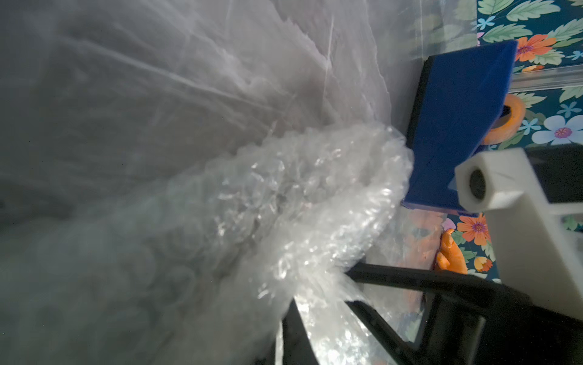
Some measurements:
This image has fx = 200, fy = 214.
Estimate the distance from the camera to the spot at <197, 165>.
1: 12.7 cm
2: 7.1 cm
2
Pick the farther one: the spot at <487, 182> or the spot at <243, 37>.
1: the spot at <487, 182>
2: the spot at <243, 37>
1
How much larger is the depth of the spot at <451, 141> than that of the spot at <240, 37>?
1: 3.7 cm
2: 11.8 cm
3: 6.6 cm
2
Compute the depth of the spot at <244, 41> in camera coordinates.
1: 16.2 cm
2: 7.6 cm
2
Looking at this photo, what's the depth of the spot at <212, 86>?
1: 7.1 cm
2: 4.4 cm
1
